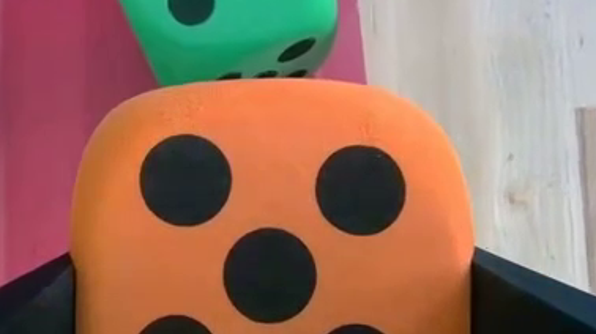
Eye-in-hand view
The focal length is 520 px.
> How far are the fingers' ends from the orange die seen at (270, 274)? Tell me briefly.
The distance from the fingertips to the orange die seen at (270, 274) is 15 millimetres.
